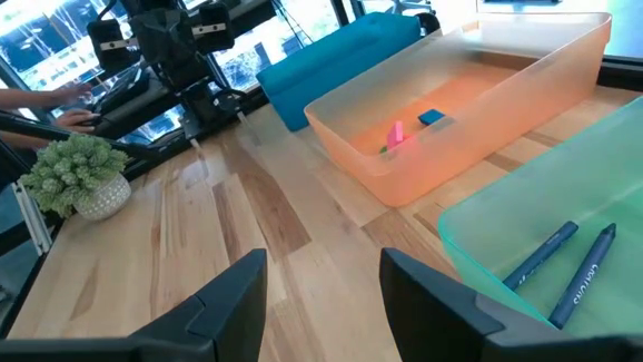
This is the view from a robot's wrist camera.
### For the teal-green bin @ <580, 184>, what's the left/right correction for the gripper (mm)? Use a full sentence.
Compared with the fingertips, the teal-green bin @ <580, 184> sits off to the side by 185 millimeters right.

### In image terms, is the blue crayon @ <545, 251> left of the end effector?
no

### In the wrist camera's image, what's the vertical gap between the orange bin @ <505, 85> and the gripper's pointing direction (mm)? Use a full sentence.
In the gripper frame, the vertical correction needed to align with the orange bin @ <505, 85> is 41 millimeters up.

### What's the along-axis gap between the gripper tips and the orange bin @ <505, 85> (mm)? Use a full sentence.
The orange bin @ <505, 85> lies ahead of the gripper tips, along the gripper axis, by 222 millimeters.

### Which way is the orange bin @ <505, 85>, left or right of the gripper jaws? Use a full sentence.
Measured against the claw, the orange bin @ <505, 85> lies right.

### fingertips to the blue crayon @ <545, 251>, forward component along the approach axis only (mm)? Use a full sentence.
Looking down the gripper's axis, the fingertips are behind the blue crayon @ <545, 251> by 116 millimeters.

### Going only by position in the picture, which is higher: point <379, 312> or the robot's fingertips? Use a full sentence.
The robot's fingertips are higher in the picture.

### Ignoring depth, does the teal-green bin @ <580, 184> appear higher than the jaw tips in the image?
Yes.

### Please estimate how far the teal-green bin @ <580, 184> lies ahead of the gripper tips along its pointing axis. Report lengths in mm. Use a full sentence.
The teal-green bin @ <580, 184> lies ahead of the gripper tips, along the gripper axis, by 137 millimeters.

